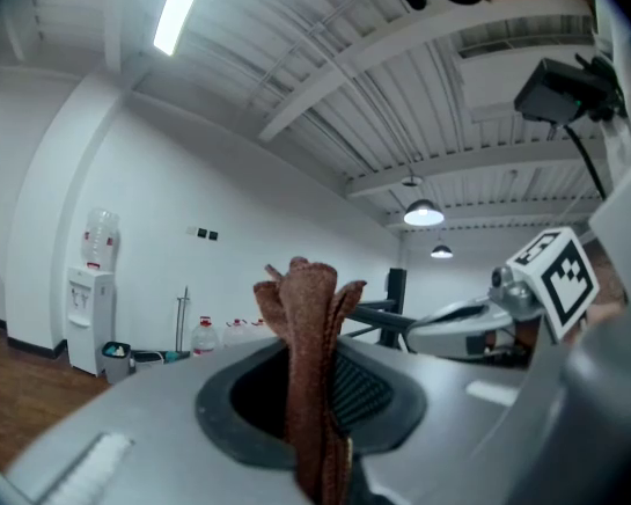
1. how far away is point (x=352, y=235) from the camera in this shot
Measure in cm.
322 centimetres from the camera.
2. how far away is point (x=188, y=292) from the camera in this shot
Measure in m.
It's about 1.39 metres away.
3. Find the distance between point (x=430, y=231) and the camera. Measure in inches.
Estimated at 181 inches.
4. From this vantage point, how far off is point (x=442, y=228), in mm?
About 4367 millimetres.
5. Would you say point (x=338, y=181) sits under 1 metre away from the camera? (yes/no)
No
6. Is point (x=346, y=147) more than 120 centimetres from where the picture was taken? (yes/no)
Yes
